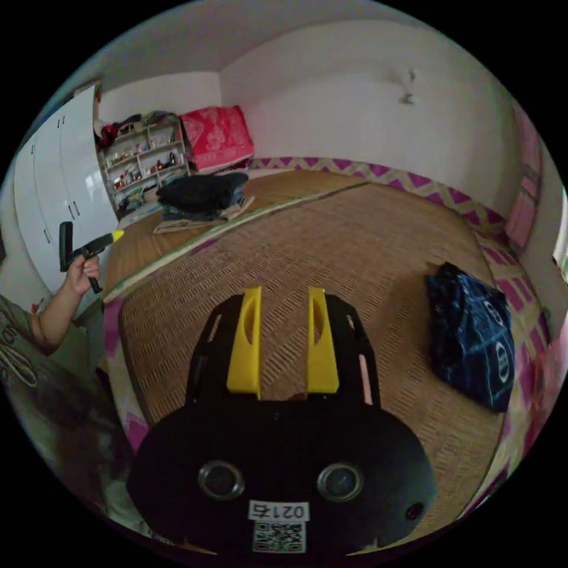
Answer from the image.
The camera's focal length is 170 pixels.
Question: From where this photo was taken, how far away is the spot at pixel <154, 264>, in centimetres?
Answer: 47.0

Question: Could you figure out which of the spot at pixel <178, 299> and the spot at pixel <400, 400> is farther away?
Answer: spot at pixel <178, 299>

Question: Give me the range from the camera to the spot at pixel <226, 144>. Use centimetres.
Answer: 188.2

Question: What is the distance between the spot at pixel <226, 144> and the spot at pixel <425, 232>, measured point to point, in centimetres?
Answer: 277.3

